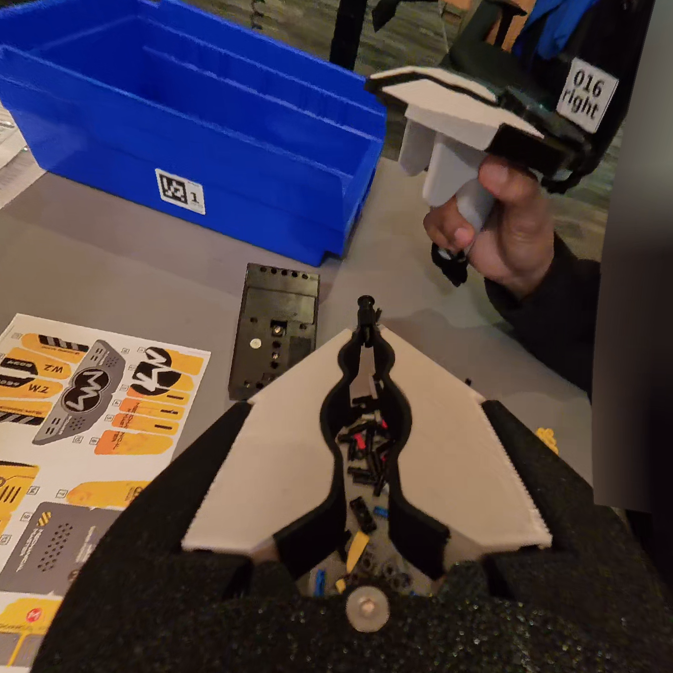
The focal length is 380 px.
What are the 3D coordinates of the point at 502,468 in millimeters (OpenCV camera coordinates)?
(35, 27, 73)

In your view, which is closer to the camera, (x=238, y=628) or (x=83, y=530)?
(x=238, y=628)

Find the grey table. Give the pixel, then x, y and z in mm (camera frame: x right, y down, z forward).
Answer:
(114, 257), at (-178, -61, 337)

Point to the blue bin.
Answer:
(173, 111)

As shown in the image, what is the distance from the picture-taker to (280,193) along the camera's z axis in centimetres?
32.4

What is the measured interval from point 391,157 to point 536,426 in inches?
83.76

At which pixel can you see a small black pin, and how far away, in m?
[364,306], 0.153 m

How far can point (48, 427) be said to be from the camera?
0.792ft

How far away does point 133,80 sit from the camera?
469 millimetres

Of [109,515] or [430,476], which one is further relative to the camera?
[109,515]

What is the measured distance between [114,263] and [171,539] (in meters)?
0.321

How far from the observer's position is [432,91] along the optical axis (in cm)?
20.1

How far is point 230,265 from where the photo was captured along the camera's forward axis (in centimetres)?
36.0

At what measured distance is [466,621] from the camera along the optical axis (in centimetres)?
4.6

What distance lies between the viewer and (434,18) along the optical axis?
4.307m

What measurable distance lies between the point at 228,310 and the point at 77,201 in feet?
0.574

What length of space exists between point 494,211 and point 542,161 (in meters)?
0.065

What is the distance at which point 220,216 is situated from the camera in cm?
36.6

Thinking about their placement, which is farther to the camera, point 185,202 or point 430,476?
point 185,202

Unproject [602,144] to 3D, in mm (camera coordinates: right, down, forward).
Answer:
(184, -131, 255)
